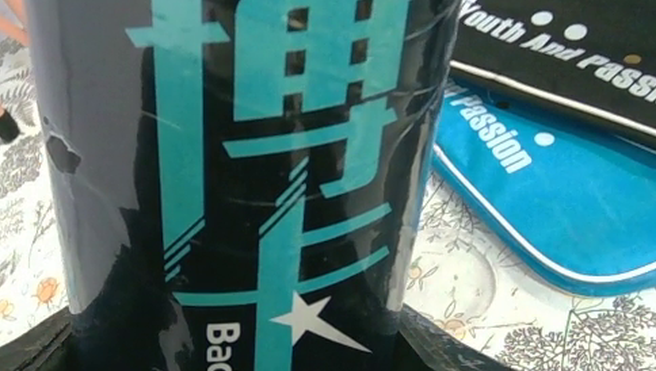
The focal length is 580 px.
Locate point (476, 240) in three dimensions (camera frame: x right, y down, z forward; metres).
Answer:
(0.085, 0.033, 0.352)

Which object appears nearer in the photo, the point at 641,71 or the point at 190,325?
the point at 190,325

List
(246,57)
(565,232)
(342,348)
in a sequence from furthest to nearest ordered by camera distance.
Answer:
(565,232)
(342,348)
(246,57)

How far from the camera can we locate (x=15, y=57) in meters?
0.582

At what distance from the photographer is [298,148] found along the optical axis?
2.75 inches

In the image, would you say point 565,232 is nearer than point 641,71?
Yes

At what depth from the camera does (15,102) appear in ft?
1.760

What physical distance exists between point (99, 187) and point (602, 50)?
369 millimetres

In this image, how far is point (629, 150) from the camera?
0.343 meters

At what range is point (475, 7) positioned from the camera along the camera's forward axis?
0.425 meters

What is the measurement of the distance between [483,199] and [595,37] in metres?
0.128

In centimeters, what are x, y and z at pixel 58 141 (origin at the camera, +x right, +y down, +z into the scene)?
(-3.6, -0.6, 7.4)

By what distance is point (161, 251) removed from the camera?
74 mm

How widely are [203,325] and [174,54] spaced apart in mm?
36

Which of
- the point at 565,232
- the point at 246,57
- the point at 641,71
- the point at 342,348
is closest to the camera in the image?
the point at 246,57

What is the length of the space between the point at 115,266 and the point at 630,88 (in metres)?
0.341

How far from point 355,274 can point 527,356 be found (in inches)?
10.03

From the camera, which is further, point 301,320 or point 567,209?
point 567,209

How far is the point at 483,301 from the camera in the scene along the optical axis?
1.077ft

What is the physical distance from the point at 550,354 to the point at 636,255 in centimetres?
6.4

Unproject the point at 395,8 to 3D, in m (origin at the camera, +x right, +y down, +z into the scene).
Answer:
(0.007, -0.020, 0.069)

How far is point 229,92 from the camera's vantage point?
0.213ft

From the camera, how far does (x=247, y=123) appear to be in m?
0.067
